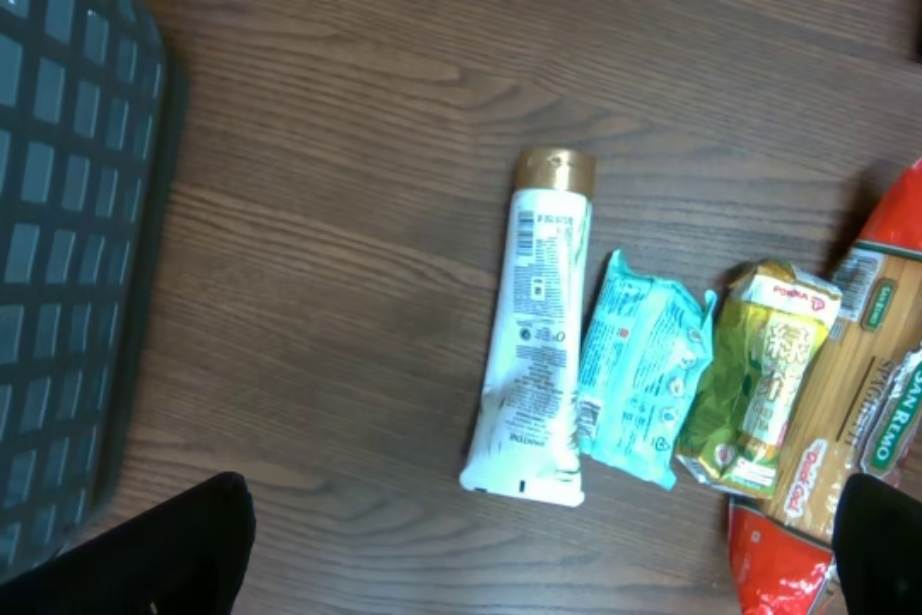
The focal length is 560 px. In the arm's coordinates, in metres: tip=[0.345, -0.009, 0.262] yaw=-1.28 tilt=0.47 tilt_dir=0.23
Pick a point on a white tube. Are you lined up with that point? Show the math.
White tube: pixel (523, 455)
Where the gripper would land: (520, 370)
Gap right in the image ≈ 0.002 m
Gap up in the image ≈ -0.051 m
Image right, in the arm's axes = (cos(yaw), sin(yaw)) = (cos(-1.28), sin(-1.28)) = (0.287, -0.958)
Image up, in the arm's axes = (-sin(yaw), cos(yaw)) = (0.958, 0.287)
Move = gap right · image right + gap up · image up = 0.002 · (0.287, -0.958) + (-0.051) · (0.958, 0.287) = (-0.048, -0.017) m
Goal = tip + move = (0.345, -0.009) + (-0.048, -0.017) = (0.297, -0.026) m
Length of the move = √((-0.048)² + (-0.017)²) = 0.051 m
Lined up (within 0.02 m)? 0.051 ≥ 0.02, so no
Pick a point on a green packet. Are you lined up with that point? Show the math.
Green packet: pixel (647, 352)
Where the gripper would land: (520, 370)
Gap right in the image ≈ 0.077 m
Gap up in the image ≈ 0.011 m
Image right, in the arm's axes = (cos(yaw), sin(yaw)) = (cos(-1.28), sin(-1.28)) = (0.287, -0.958)
Image up, in the arm's axes = (-sin(yaw), cos(yaw)) = (0.958, 0.287)
Move = gap right · image right + gap up · image up = 0.077 · (0.287, -0.958) + 0.011 · (0.958, 0.287) = (0.033, -0.071) m
Goal = tip + move = (0.345, -0.009) + (0.033, -0.071) = (0.378, -0.080) m
Length of the move = √(0.033² + (-0.071)²) = 0.078 m
Lined up (within 0.02 m)? 0.078 ≥ 0.02, so no
